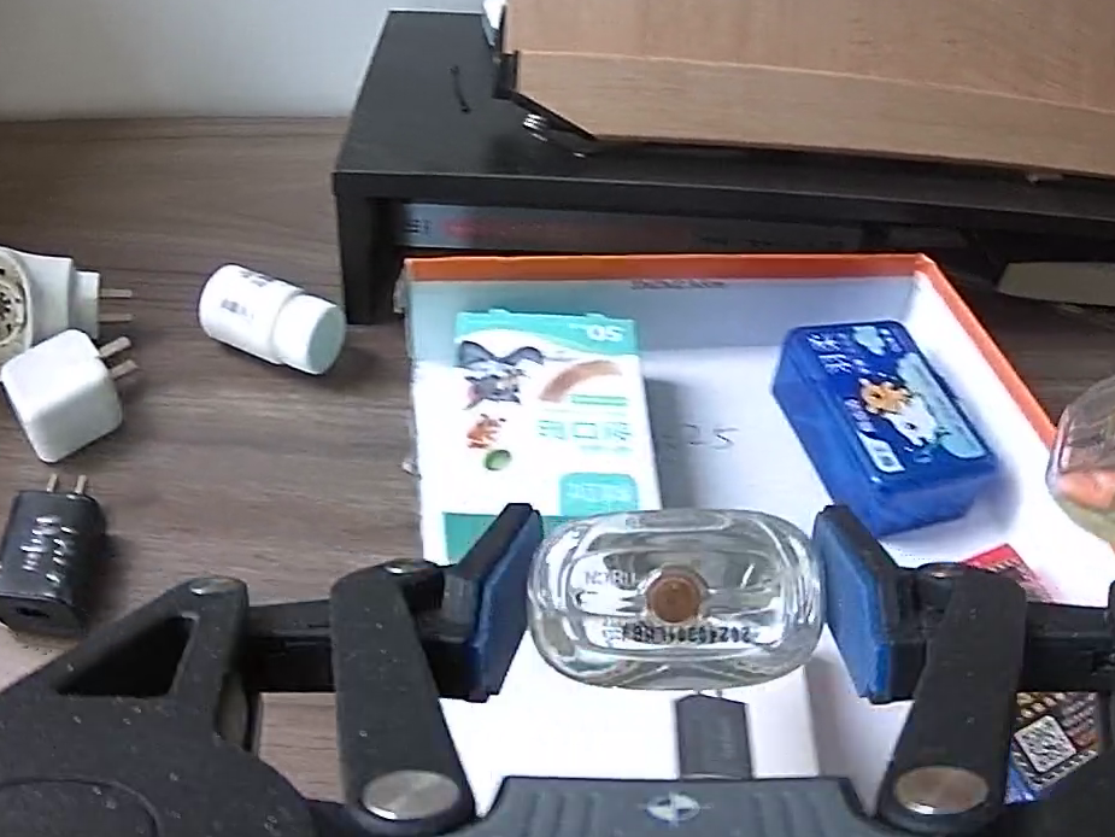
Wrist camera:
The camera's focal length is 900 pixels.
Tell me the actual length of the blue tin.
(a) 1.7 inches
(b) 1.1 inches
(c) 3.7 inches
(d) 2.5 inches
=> (c)
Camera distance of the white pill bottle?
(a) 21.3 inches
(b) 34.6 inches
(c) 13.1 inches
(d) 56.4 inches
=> (c)
